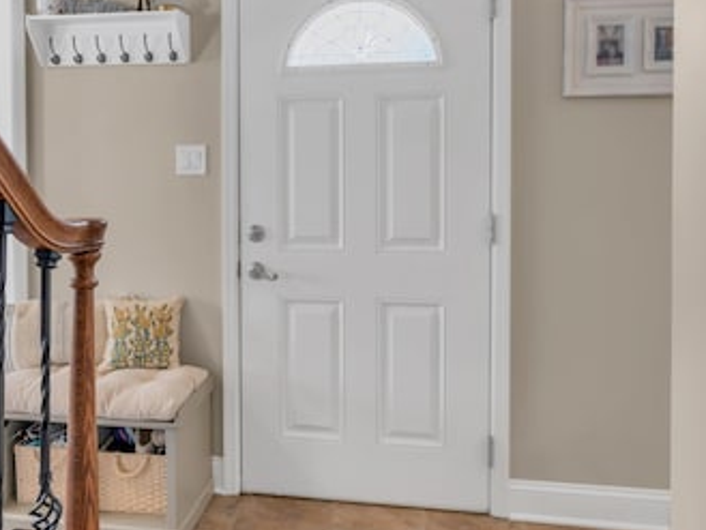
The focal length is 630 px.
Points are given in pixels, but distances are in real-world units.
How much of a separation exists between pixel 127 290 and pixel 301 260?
73 centimetres

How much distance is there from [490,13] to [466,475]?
67.0 inches

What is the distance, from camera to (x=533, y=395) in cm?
247

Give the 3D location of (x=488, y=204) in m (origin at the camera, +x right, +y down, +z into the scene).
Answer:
(0.49, -0.23, 2.38)

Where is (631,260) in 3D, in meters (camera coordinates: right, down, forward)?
(0.98, -0.03, 2.40)

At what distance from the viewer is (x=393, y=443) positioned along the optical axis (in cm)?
251

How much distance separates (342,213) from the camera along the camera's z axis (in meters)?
2.42

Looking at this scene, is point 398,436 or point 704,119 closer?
point 704,119

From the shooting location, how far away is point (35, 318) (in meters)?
2.39

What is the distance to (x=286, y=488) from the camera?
2555 millimetres

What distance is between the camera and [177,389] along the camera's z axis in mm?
2210

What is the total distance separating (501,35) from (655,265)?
0.99m

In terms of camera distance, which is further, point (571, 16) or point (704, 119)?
point (571, 16)

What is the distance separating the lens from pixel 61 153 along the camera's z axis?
2.49 metres

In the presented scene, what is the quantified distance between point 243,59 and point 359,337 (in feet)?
3.83

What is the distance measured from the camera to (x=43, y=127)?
2.48 metres

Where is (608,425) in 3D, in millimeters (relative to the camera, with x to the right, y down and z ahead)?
(901, 562, 2463)

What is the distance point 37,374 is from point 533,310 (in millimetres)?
1825

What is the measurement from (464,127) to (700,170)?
1.34 meters

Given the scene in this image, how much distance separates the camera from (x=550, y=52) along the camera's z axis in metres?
2.31

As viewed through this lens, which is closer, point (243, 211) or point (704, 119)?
point (704, 119)
